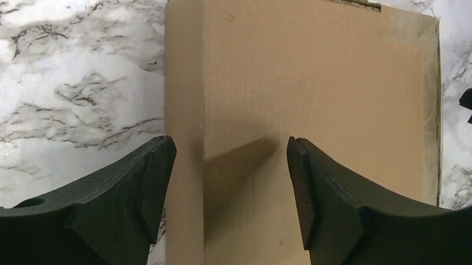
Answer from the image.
1. right shift needed to reach the box at pixel 272,61? Return JSON.
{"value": true}
2. how far do I still have to push forward to be even with the box at pixel 272,61
(in centimetres) A rough figure will do. Return JSON.
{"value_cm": 4}
